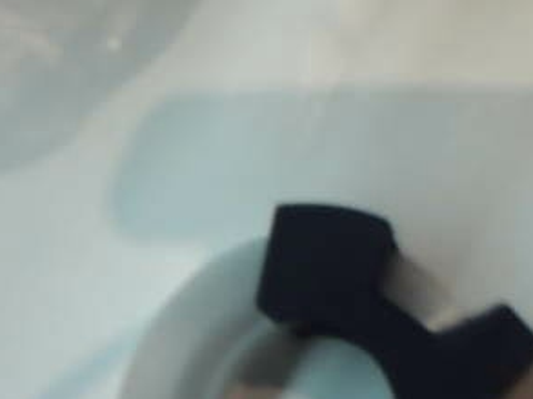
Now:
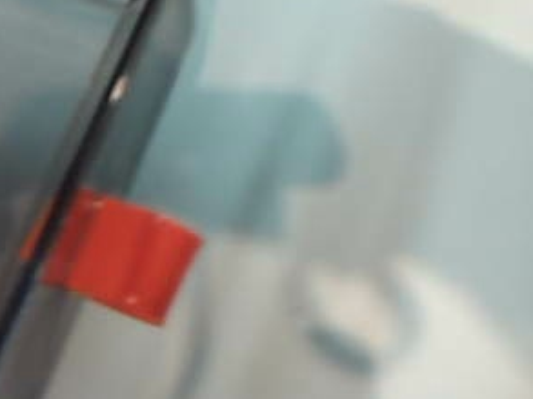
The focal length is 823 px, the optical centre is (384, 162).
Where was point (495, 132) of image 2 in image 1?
out of view
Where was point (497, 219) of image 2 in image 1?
out of view
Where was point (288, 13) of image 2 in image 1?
out of view
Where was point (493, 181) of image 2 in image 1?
out of view
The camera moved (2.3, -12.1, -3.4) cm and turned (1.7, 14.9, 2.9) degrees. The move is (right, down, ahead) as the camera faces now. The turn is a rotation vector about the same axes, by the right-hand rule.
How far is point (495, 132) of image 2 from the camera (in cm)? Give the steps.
In image 1: out of view, so can't triangulate
Depth ≈ 23.8 cm
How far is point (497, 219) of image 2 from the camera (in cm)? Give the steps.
In image 1: out of view, so can't triangulate
Depth ≈ 22.7 cm
